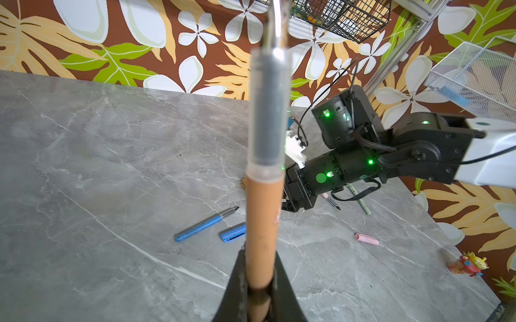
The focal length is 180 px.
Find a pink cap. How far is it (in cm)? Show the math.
Location: (367, 239)
Edges: (354, 235), (379, 243)
Apparent size = √((379 - 354)² + (243 - 235)²) = 26 px
Actual size ≈ 6.4 cm
Depth = focal length · actual size / apparent size = 180 · 6.4 / 26 = 44.3 cm
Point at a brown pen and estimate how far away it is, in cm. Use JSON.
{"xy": [263, 223], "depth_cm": 5.9}
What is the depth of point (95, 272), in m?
0.243
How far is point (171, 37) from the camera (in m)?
0.432
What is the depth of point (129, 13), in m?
0.378
